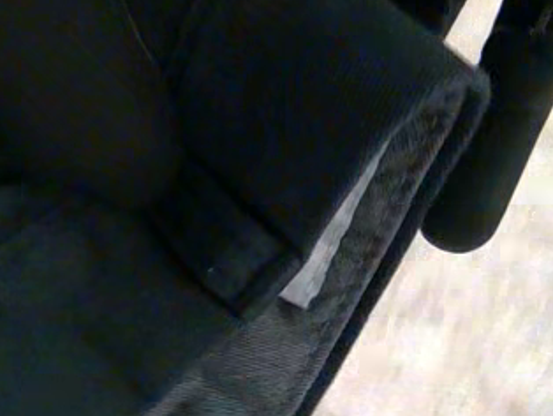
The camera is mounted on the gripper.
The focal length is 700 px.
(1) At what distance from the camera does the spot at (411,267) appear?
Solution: Roughly 54.0 centimetres.
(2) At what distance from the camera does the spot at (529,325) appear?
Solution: Roughly 52.0 centimetres.
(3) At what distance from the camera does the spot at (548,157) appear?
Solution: Roughly 52.2 centimetres.
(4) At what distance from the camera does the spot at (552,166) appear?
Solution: Roughly 52.1 centimetres.
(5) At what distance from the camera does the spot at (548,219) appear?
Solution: Roughly 51.9 centimetres.
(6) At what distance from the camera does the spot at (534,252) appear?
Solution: Roughly 52.1 centimetres.
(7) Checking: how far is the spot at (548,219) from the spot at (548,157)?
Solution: Roughly 4.5 centimetres in a straight line.
